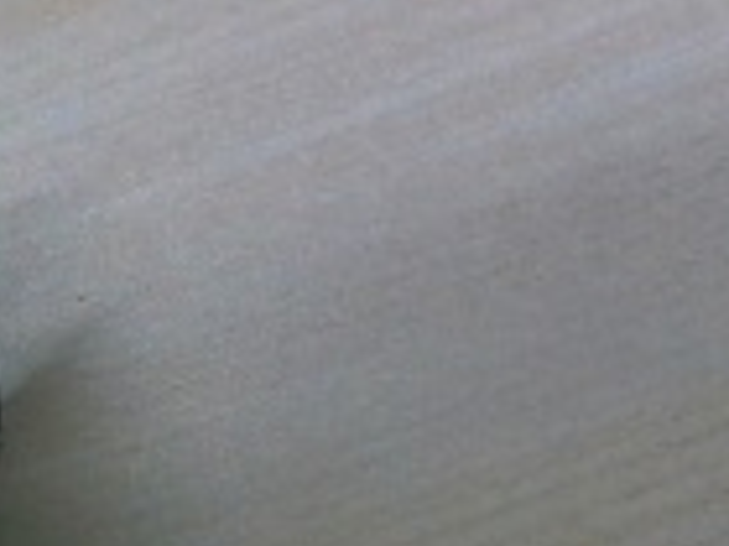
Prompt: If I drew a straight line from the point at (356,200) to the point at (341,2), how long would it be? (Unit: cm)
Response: 2.3 centimetres

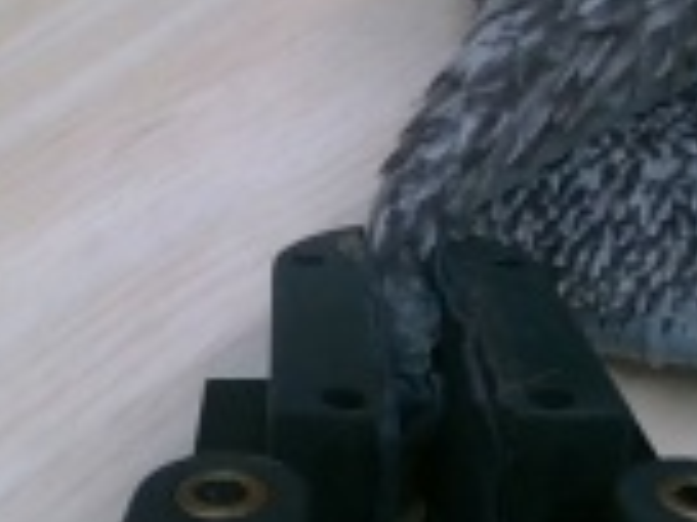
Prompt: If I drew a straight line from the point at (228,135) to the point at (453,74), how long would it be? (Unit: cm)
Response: 4.3 centimetres

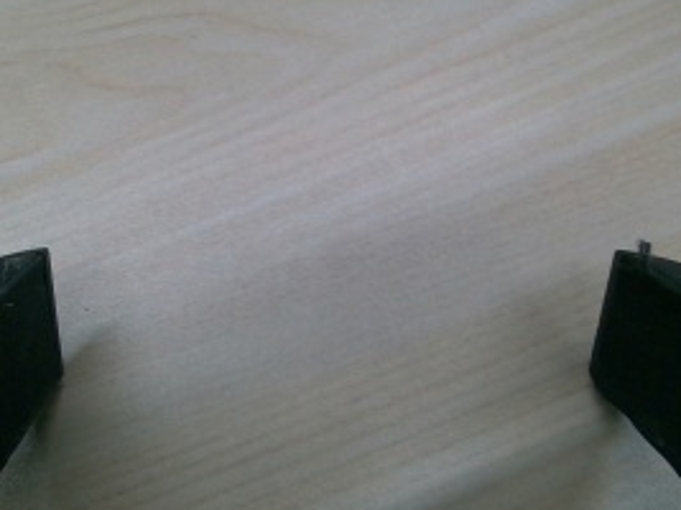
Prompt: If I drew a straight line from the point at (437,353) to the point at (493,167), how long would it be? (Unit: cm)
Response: 4.3 centimetres

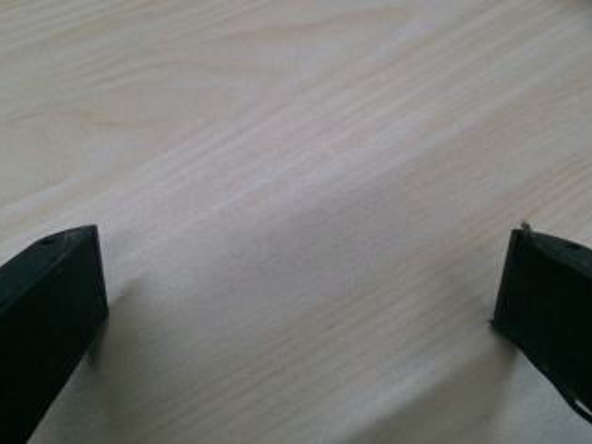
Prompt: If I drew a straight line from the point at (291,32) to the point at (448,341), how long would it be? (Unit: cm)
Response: 11.2 centimetres

